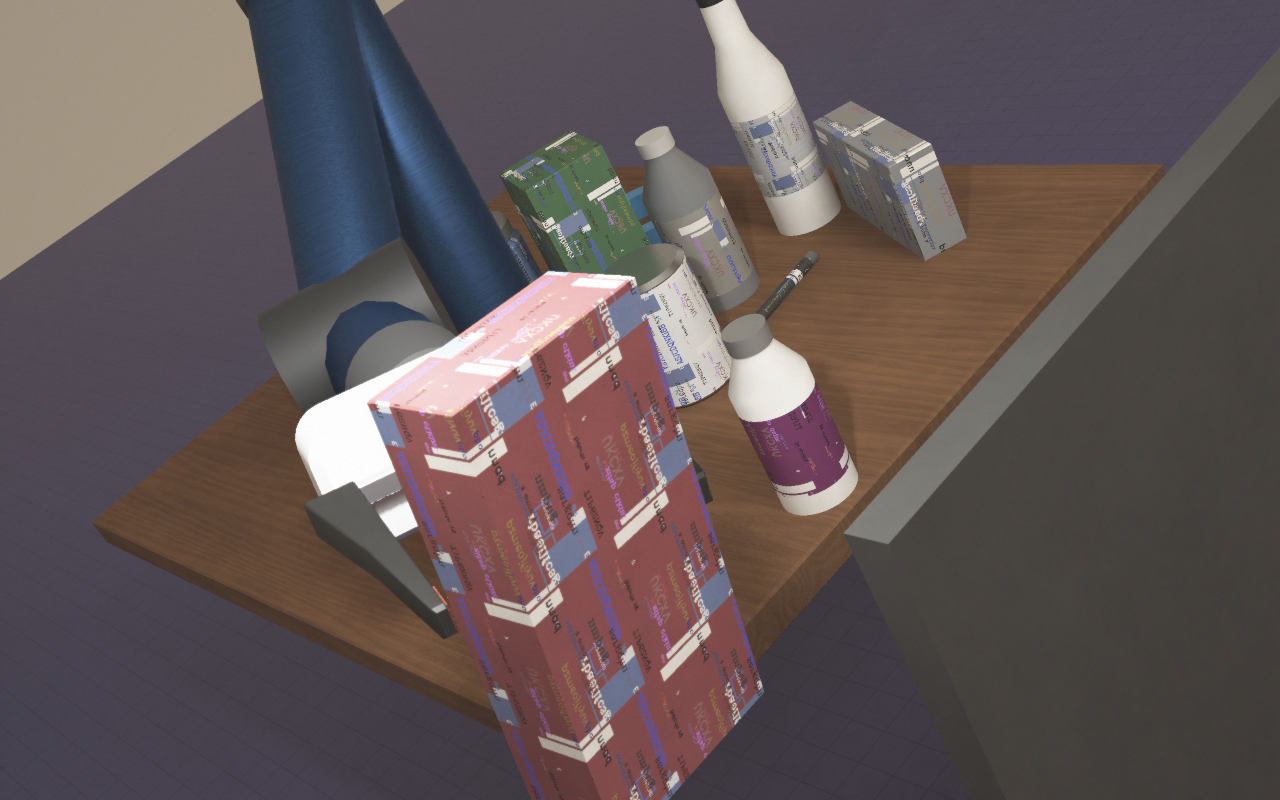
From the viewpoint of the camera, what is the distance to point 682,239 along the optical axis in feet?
4.120

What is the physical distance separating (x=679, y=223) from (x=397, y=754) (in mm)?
1079

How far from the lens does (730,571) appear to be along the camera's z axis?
98.8 centimetres

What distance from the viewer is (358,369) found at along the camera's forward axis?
0.661 meters

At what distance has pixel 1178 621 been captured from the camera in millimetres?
628

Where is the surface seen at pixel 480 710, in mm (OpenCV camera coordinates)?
(-104, 202, 1000)

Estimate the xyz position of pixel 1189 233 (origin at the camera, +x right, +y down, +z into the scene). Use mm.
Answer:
(215, -65, 601)

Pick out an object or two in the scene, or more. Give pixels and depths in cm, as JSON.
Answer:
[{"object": "box", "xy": [890, 179], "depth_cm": 117.8}]

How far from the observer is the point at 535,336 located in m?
0.469

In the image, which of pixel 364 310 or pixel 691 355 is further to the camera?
pixel 691 355

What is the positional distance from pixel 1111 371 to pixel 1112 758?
0.511ft

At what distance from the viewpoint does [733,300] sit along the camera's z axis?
1.284 m

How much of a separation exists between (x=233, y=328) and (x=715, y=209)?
2.705 meters

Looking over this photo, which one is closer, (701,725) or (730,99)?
(701,725)

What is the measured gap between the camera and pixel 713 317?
3.857 ft

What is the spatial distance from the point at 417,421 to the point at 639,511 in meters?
0.089

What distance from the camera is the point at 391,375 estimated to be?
62.2 cm
